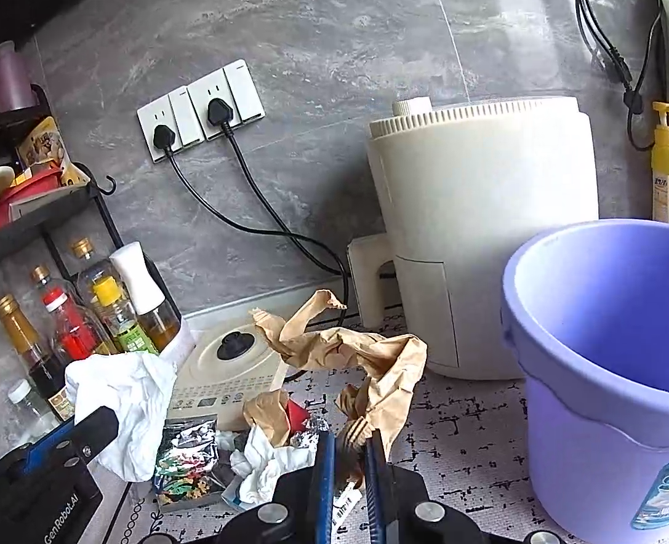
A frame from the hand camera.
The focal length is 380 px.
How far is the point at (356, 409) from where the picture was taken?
Looks like 124mm.
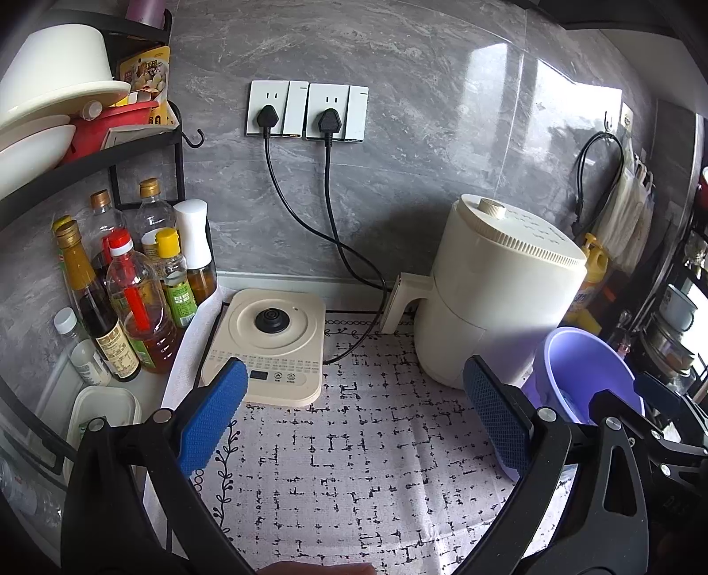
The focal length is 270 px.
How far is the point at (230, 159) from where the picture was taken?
Looks like 367mm.
